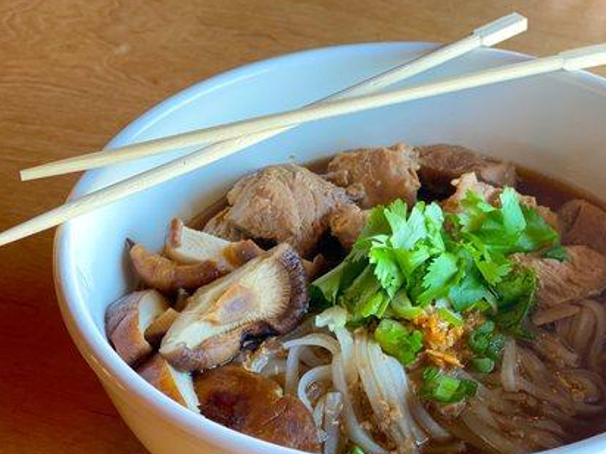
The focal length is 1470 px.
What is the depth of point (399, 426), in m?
0.490
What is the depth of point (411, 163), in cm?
57.3
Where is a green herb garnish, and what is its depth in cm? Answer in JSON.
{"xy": [441, 262], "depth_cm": 50.5}
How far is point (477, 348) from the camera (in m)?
0.509
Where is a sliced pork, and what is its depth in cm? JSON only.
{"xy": [284, 206], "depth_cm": 54.0}
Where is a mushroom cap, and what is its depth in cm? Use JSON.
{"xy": [239, 310], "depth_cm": 49.5}
